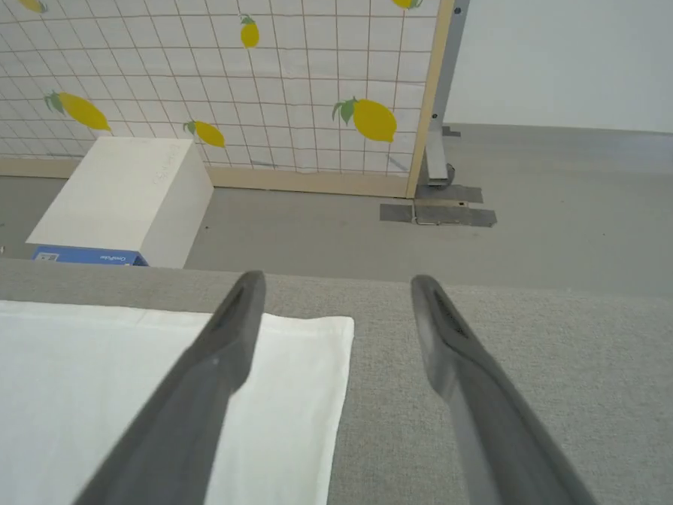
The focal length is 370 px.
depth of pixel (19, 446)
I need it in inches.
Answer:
9.1 inches
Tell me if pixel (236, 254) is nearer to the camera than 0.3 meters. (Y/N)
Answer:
N
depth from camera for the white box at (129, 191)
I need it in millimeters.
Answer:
690 millimeters
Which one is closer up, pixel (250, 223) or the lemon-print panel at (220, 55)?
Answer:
the lemon-print panel at (220, 55)
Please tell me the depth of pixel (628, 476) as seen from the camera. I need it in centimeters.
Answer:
21.9 centimeters
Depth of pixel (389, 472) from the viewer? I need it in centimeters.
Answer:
22.3 centimeters
